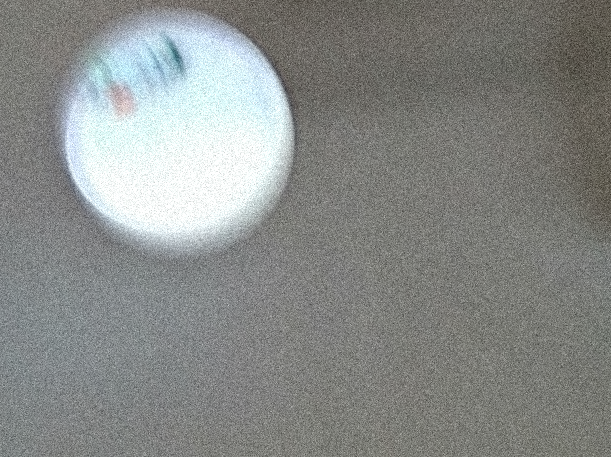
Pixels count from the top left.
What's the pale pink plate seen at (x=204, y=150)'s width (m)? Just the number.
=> 0.180
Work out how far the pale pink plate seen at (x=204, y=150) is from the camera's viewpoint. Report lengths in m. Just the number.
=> 0.575
